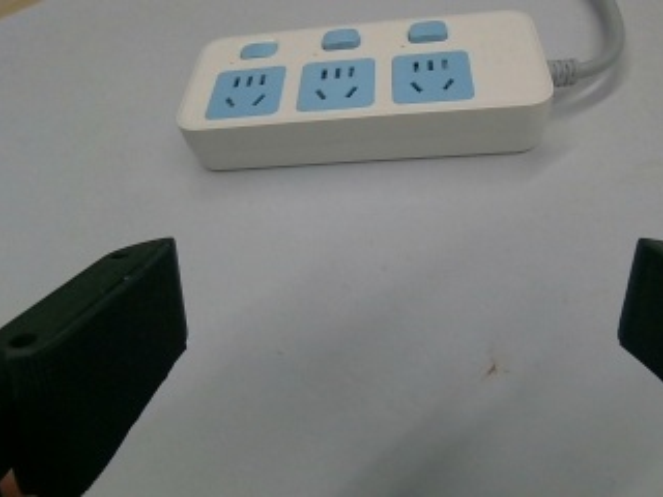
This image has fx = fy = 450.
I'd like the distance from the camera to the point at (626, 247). 0.165 m.
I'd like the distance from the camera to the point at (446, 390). 0.151 m.
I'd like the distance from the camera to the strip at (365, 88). 0.196 m.
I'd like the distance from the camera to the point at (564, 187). 0.185 m.
